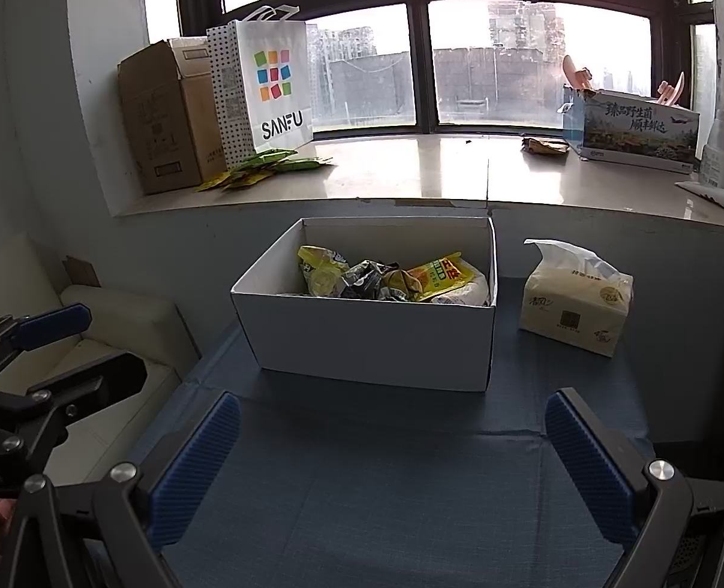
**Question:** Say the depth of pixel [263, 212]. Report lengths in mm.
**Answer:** 650 mm

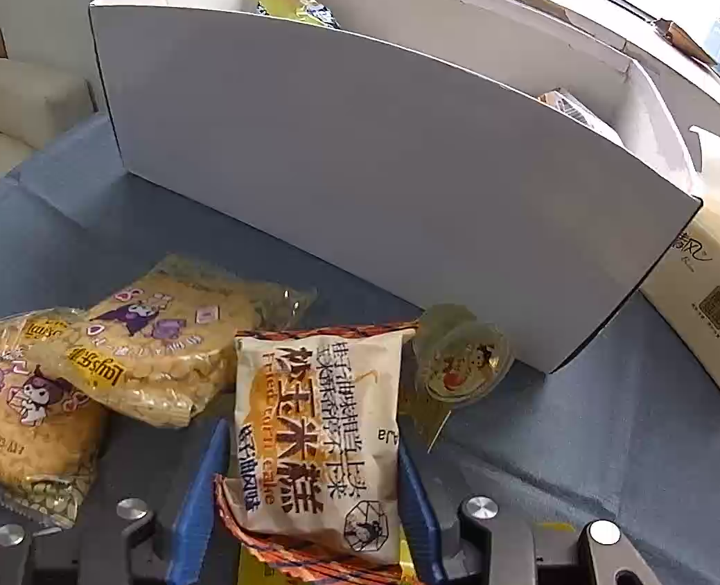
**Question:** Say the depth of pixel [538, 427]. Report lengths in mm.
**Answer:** 183 mm

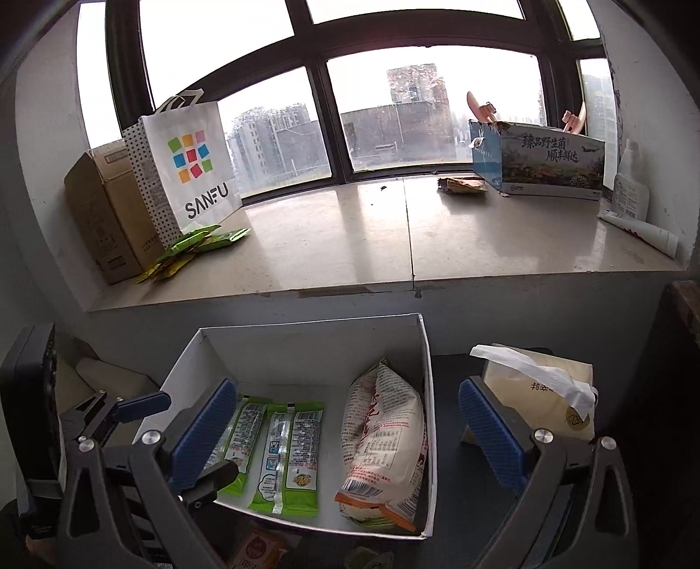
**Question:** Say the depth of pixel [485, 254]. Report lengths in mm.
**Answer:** 309 mm

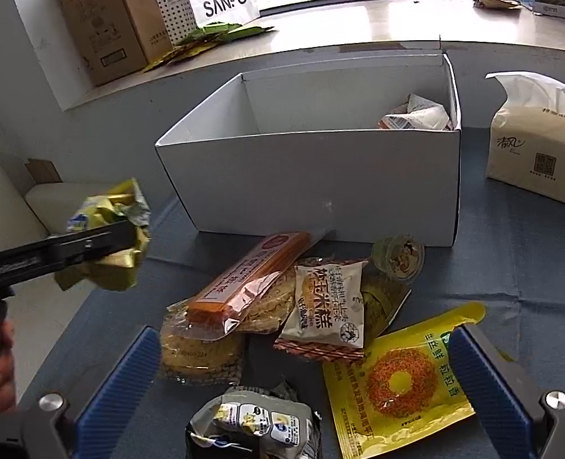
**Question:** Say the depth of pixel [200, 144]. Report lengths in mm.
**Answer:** 313 mm

